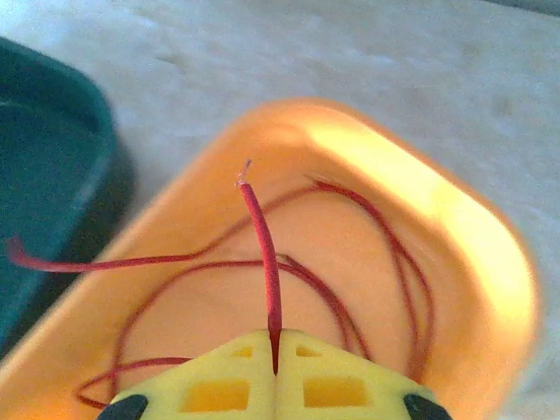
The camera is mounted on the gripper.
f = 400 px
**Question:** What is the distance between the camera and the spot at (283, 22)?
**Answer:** It's about 288 millimeters away.

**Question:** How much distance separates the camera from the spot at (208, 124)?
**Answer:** Close to 267 millimeters.

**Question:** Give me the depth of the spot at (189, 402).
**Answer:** I'd say 68 millimeters.

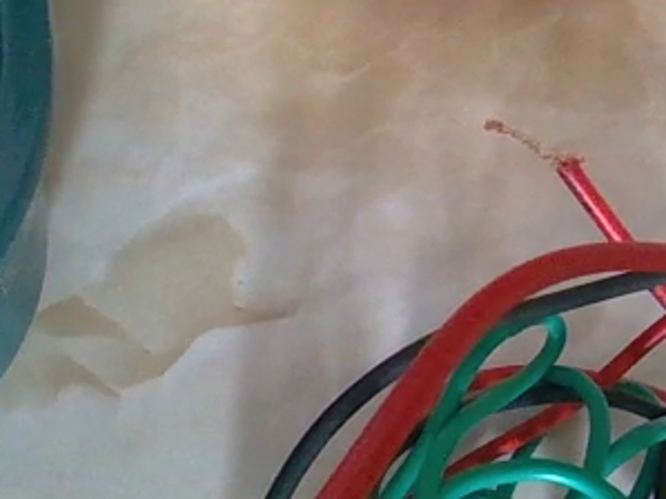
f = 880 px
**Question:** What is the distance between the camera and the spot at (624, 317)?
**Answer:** It's about 171 millimeters away.

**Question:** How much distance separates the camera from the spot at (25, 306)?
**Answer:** Close to 143 millimeters.

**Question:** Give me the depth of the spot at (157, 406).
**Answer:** I'd say 154 millimeters.

